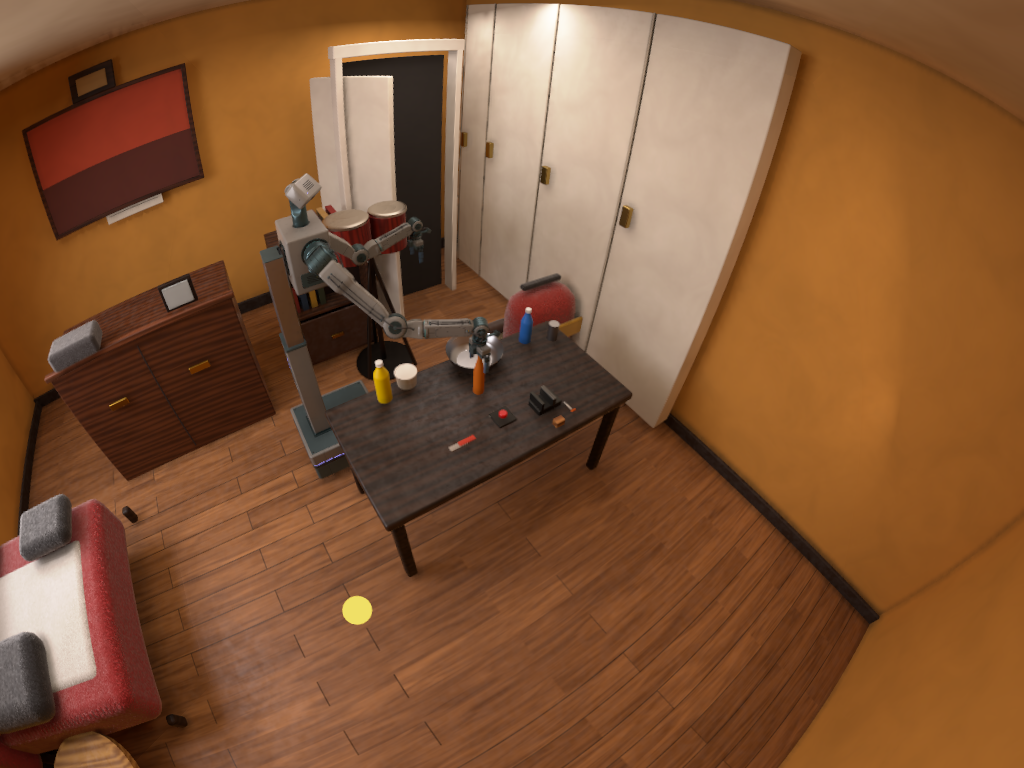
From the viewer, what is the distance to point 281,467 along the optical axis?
254.4cm

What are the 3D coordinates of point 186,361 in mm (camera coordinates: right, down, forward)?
(-1926, -133, 2148)

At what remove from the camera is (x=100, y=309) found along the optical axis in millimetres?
2608

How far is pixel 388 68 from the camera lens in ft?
8.134

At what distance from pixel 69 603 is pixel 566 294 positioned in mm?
3492

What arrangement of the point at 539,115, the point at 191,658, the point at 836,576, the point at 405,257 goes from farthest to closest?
the point at 405,257 > the point at 539,115 > the point at 836,576 > the point at 191,658

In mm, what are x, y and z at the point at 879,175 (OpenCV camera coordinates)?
(1605, -911, 1325)

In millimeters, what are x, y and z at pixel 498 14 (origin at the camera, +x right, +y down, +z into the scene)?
(-98, -2675, 2450)

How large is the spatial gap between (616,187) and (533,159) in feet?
2.594

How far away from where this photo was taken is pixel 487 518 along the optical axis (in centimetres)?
245.9

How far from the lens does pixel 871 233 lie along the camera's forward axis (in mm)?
1474

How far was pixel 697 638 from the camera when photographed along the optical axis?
6.516 feet

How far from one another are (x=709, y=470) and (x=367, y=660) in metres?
2.404

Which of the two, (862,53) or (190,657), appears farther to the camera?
(190,657)

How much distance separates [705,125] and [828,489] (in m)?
2.115

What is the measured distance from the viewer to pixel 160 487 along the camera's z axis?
2282mm

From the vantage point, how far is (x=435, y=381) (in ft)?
7.269

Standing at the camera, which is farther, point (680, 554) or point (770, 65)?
point (680, 554)

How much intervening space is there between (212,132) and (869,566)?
542.2 cm

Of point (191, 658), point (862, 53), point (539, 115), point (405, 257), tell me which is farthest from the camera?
point (405, 257)

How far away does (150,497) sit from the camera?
221.5 centimetres

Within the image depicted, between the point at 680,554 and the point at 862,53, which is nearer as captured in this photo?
the point at 862,53

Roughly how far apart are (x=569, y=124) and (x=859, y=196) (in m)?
1.765
